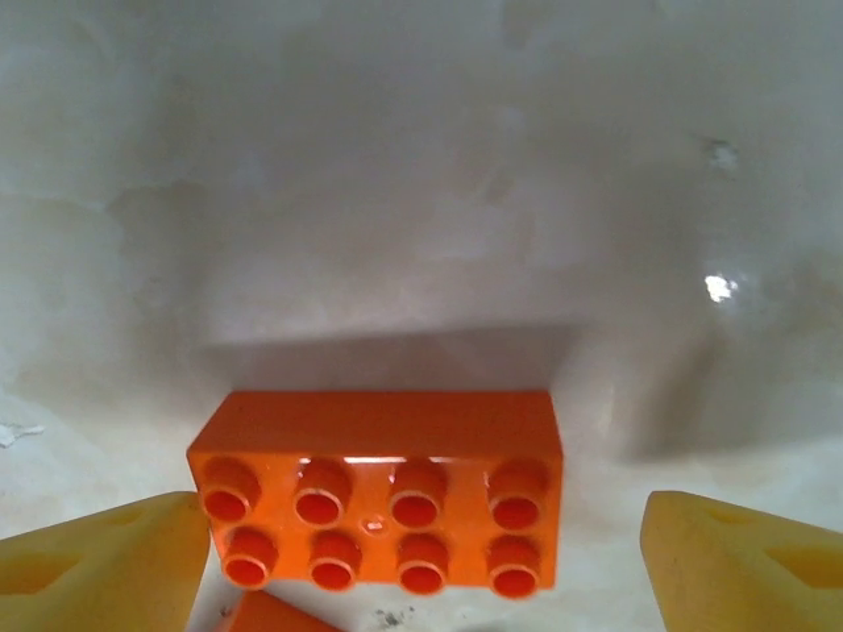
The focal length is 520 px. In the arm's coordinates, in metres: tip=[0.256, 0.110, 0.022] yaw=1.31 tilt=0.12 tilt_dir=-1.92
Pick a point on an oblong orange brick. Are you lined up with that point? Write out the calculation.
Oblong orange brick: pixel (382, 506)
Where the gripper would land: (425, 517)
Gap right in the picture ≈ -0.008 m
Gap up in the picture ≈ 0.005 m
Picture right, in the arm's axes = (cos(yaw), sin(yaw)) = (cos(1.31), sin(1.31)) = (0.258, 0.966)
Picture up, in the arm's axes = (-sin(yaw), cos(yaw)) = (-0.966, 0.258)
Move = gap right * picture right + gap up * picture up = -0.008 * (0.258, 0.966) + 0.005 * (-0.966, 0.258) = (-0.007, -0.006) m
New position = tip + move = (0.256, 0.110) + (-0.007, -0.006) = (0.249, 0.104) m
Distance to move = sqrt((-0.007)^2 + (-0.006)^2) = 0.009 m
Lined up (within 0.02 m)? 0.009 < 0.02, so yes
